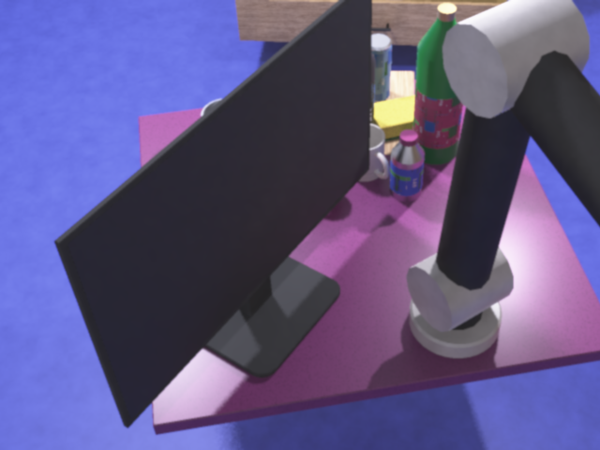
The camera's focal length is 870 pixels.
**Estimate how far from the lens the surface at x=458, y=120 is. In metres, please. A rough figure will do.**
1.6

**Please compare the surface at x=131, y=140 and the bottle near x=436, y=95 and say which is nearer to the camera.**
bottle near x=436, y=95

**How much more distant than the surface at x=186, y=354 is the surface at x=267, y=30? In metres, please. A rough figure will do.**
1.5

